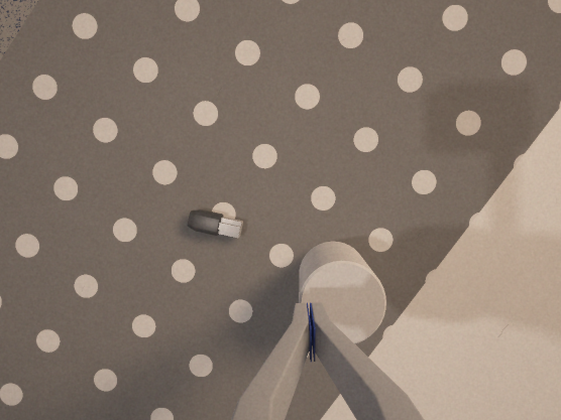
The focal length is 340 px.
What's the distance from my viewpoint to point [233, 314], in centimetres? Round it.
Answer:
26cm
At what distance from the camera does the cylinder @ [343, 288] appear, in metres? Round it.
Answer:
0.19m
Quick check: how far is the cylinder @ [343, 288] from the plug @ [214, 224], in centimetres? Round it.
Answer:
10cm
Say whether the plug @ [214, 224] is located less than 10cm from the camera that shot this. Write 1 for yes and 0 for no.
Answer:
0
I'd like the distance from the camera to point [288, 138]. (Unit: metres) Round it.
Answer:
0.24m
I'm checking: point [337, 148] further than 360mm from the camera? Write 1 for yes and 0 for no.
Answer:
0
